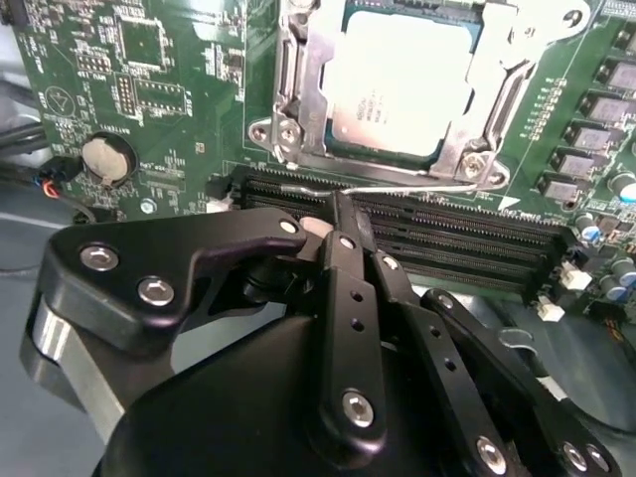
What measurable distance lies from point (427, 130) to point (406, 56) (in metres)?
0.03

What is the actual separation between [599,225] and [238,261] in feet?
0.49

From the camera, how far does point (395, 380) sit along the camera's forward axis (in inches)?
3.26

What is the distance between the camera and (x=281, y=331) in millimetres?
81

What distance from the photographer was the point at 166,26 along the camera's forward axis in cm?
13.9

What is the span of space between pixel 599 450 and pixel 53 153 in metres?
0.22

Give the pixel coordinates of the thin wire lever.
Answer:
[417, 188]

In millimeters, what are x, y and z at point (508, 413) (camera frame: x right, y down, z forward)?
(46, 42, 93)

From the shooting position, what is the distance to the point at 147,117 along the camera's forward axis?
16.2 centimetres

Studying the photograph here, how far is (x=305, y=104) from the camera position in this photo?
142 mm

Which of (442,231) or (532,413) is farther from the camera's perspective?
(442,231)

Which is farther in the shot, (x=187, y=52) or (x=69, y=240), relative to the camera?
(x=187, y=52)

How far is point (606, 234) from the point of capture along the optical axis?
163mm

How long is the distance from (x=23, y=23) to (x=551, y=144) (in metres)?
0.20

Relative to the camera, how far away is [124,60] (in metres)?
0.15

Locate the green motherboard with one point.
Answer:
[170,89]

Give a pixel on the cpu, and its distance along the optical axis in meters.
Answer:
(397, 83), 0.132 meters

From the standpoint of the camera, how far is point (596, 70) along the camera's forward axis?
127 millimetres

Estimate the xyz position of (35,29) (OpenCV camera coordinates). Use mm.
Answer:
(-106, -78, 147)

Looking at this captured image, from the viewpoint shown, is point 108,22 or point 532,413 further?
point 108,22
